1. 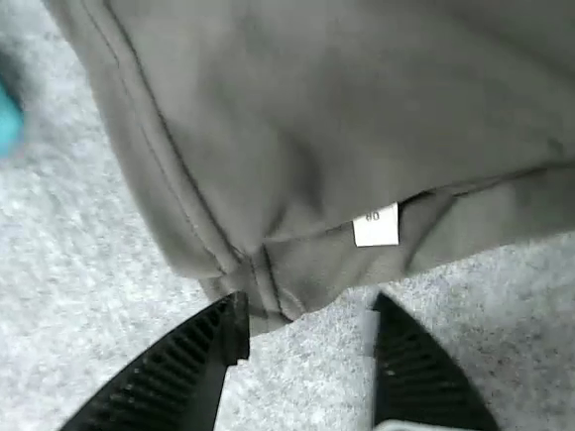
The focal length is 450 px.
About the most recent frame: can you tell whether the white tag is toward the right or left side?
Right
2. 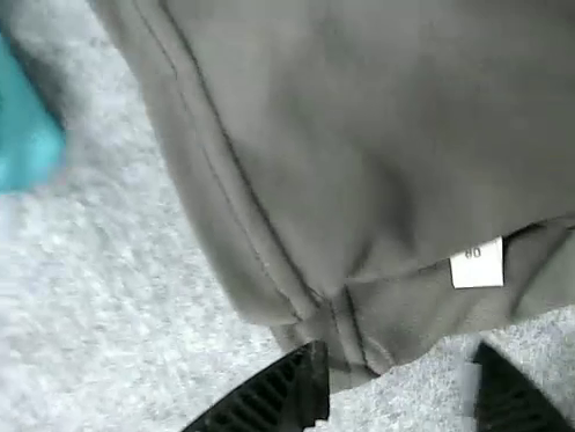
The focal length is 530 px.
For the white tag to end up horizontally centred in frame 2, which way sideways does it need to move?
Left
